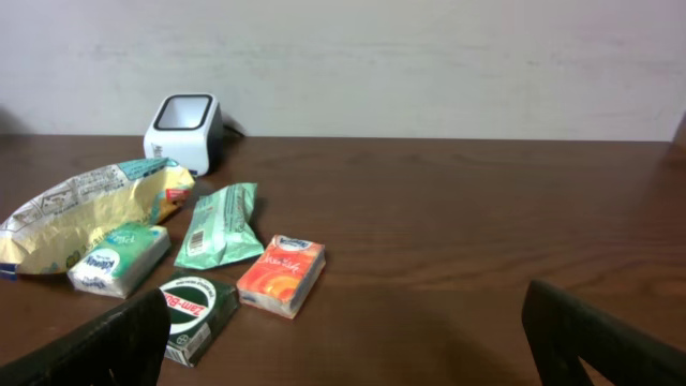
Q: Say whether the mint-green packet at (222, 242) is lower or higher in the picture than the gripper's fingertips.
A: higher
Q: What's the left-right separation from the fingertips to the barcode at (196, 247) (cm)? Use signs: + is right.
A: -13.7
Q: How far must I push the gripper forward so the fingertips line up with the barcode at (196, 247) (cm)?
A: 20.4
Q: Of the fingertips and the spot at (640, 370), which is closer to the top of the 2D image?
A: the fingertips
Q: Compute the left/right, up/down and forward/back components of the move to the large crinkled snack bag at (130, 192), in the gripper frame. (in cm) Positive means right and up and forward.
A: [-21.7, -7.7, 24.9]
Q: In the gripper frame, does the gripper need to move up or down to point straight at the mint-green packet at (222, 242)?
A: down
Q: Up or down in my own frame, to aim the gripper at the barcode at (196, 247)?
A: down
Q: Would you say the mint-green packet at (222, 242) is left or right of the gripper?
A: left
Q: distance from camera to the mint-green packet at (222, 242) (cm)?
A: 32.7
